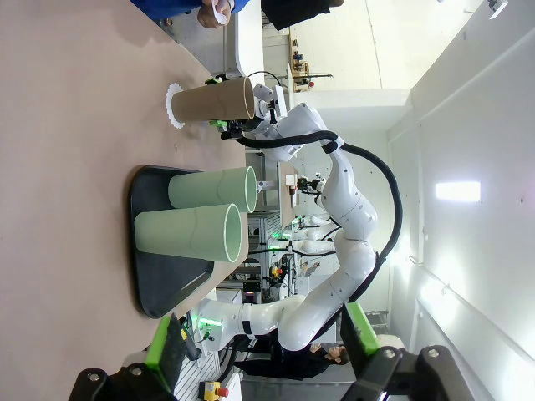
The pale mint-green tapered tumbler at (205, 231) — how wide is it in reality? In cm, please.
7.0
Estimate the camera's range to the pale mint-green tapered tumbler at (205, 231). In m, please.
0.407
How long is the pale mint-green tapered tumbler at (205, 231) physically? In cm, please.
17.0
